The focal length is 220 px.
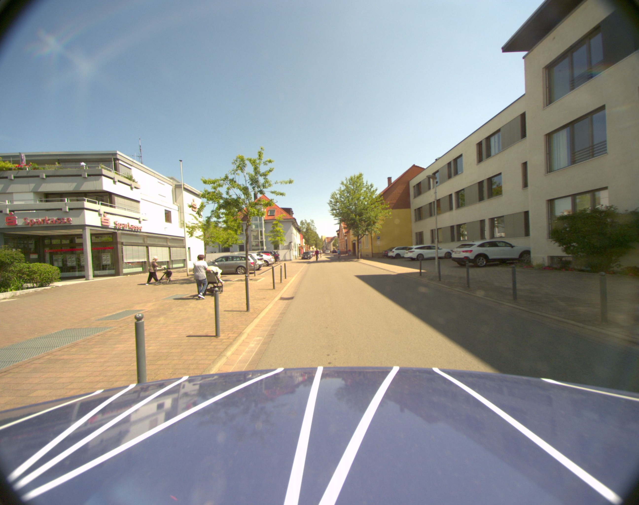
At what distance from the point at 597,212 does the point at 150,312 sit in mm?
15681

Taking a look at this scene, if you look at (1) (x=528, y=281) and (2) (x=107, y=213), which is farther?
(2) (x=107, y=213)

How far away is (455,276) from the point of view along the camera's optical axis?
36.9 ft

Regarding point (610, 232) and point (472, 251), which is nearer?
point (610, 232)

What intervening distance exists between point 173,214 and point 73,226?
35.0 ft

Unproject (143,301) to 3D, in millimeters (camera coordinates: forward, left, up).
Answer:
(8221, 6485, -1708)

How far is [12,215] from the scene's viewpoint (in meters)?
13.5

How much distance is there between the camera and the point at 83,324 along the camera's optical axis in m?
5.58

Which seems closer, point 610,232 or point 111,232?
point 610,232

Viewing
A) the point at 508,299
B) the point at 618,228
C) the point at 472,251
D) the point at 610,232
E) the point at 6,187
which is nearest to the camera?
the point at 508,299

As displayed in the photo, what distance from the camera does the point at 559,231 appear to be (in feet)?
29.2

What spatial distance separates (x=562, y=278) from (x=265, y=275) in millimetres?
15271

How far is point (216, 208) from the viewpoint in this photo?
1210 centimetres

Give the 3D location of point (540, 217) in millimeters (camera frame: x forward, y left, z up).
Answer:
(11536, -11306, 1920)

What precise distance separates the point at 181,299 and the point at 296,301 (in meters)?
4.51

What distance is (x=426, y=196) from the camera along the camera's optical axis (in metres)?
28.2

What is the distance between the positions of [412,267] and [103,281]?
811 inches

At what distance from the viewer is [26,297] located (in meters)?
10.2

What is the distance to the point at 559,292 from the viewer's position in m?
6.83

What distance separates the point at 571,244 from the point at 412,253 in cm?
1298

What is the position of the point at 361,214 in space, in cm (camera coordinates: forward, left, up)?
(2979, -535, 531)

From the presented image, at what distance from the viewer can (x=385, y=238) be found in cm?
3292

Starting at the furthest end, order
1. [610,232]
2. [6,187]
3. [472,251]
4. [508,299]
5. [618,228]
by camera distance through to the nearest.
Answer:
[6,187]
[472,251]
[610,232]
[618,228]
[508,299]
